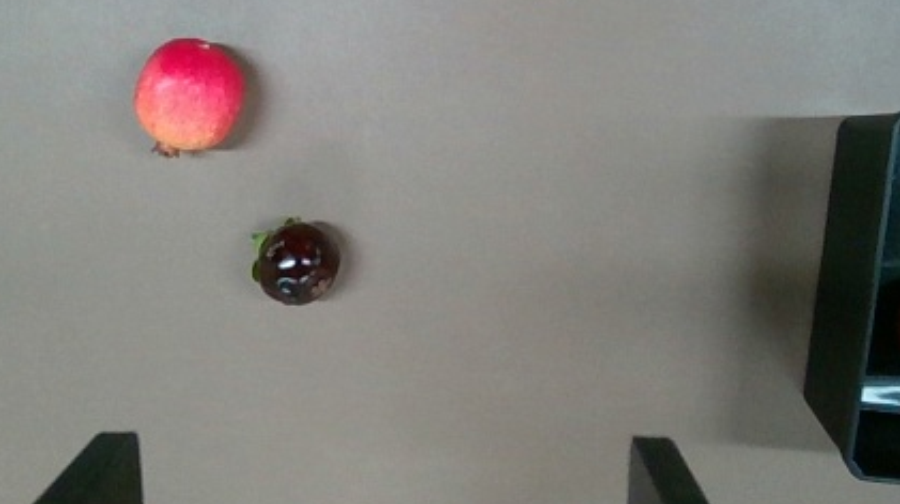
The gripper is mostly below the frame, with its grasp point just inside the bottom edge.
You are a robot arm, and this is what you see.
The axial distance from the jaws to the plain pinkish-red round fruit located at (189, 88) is 0.406 m.
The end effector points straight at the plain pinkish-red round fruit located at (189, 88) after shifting 0.158 m left and 0.080 m up.
